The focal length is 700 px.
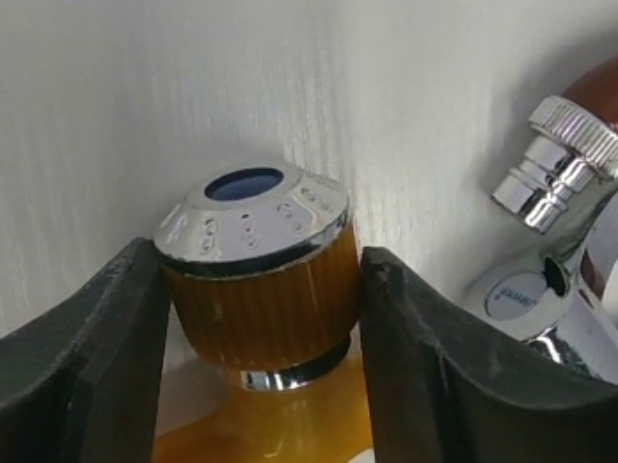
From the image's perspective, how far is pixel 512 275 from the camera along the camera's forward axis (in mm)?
170

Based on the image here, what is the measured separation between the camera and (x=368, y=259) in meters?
0.136

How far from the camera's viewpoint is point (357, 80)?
15.7 centimetres

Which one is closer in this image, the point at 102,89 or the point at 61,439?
the point at 61,439

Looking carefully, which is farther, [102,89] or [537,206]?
[537,206]

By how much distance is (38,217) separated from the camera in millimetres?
145

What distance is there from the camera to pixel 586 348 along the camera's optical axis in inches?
6.41

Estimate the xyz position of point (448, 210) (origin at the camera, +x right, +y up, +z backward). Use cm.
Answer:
(3.4, 0.5, -17.1)

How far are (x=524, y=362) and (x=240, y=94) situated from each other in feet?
0.290

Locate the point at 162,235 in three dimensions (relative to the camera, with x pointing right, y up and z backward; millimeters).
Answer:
(-29, -1, -138)

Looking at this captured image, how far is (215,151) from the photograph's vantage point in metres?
0.152

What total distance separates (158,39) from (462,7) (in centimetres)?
7.0

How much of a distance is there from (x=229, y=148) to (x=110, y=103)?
0.027m

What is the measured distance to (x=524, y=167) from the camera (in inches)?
6.44

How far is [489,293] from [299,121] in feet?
0.204

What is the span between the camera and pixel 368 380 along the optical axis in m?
0.134

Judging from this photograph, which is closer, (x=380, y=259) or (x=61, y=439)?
(x=61, y=439)

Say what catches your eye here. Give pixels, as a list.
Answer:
- orange water faucet (251, 282)
